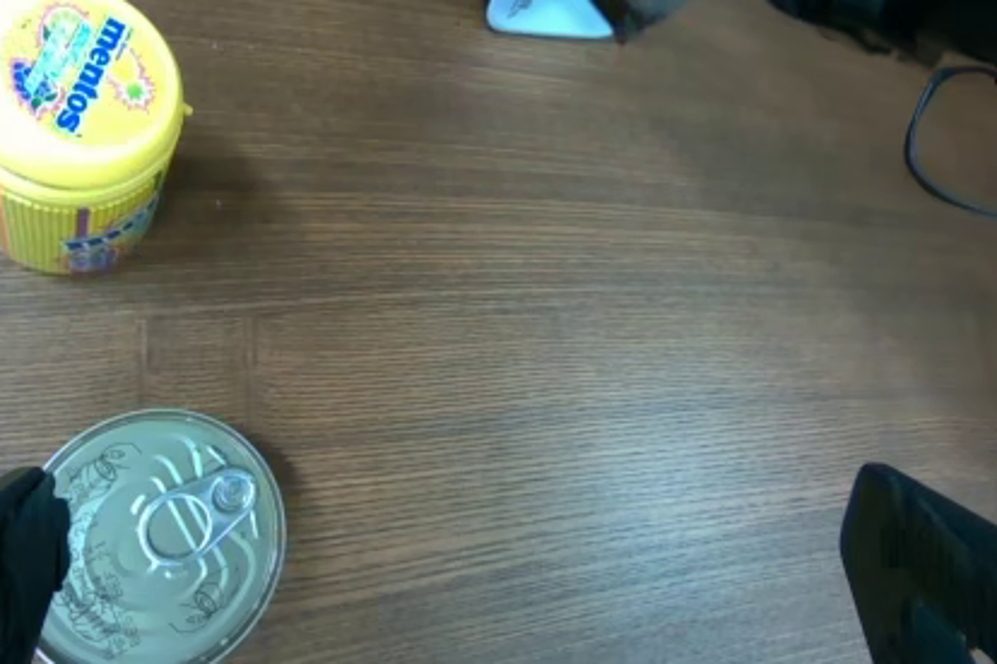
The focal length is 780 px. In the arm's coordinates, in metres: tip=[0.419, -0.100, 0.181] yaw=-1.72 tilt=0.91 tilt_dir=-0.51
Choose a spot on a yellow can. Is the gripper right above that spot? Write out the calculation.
Yellow can: pixel (61, 83)
Spot straight below the gripper: (226, 521)
Offset right in the picture ≈ -0.062 m
Offset up in the picture ≈ 0.096 m
Picture right, in the arm's axes = (cos(yaw), sin(yaw)) = (cos(-1.72), sin(-1.72)) = (-0.149, -0.989)
Picture up, in the arm's axes = (-sin(yaw), cos(yaw)) = (0.989, -0.149)
Move = offset right × picture right + offset up × picture up = -0.062 × (-0.149, -0.989) + 0.096 × (0.989, -0.149) = (0.104, 0.047) m
Target = tip + move = (0.419, -0.100) + (0.104, 0.047) = (0.523, -0.053) m
Distance to move = √(0.104² + 0.047²) = 0.114 m
Lined up (within 0.02 m)? 0.114 ≥ 0.02, so no
